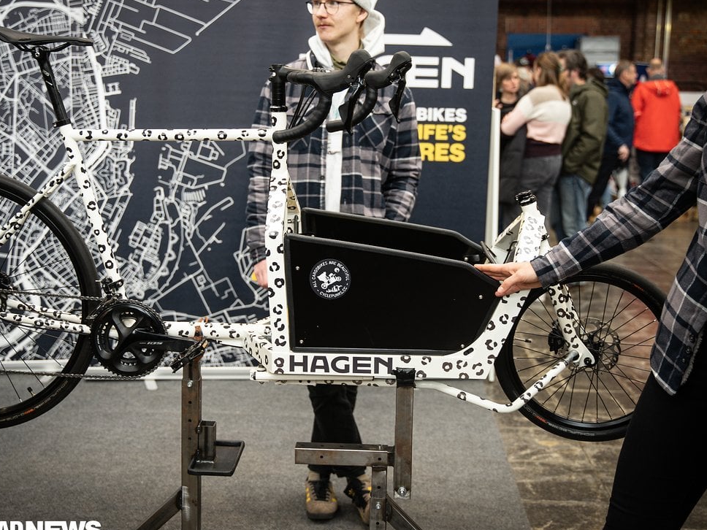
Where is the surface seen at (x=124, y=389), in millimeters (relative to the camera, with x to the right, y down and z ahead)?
(-1192, 648, 4367)

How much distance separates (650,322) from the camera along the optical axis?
2892mm

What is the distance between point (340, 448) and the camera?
2.37 m

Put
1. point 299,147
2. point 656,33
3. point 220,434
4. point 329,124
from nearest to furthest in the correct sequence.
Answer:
1. point 329,124
2. point 299,147
3. point 220,434
4. point 656,33

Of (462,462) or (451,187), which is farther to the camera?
(451,187)

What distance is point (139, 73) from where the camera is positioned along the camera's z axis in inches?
163

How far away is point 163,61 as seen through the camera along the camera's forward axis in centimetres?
415

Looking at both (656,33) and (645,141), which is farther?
(656,33)

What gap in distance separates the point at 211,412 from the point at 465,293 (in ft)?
7.08

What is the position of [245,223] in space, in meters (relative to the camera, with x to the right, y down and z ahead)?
(-0.56, -0.21, 4.36)

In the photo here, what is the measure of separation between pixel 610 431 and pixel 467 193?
203 cm

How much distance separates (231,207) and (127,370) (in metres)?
2.01

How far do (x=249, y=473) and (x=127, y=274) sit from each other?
1.40 metres

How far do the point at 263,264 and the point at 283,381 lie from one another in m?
0.62

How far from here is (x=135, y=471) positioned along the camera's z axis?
339cm

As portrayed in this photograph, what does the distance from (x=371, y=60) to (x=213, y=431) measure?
1159 mm

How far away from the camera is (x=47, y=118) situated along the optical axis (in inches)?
165

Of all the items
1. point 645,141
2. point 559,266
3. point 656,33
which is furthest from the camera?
point 656,33

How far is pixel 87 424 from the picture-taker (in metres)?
3.86

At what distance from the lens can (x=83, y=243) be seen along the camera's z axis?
2670 millimetres

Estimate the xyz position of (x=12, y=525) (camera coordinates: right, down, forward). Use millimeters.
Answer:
(-1180, 902, 2904)

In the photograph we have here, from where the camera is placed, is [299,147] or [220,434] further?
[220,434]

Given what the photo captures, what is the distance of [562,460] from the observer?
3.67 meters
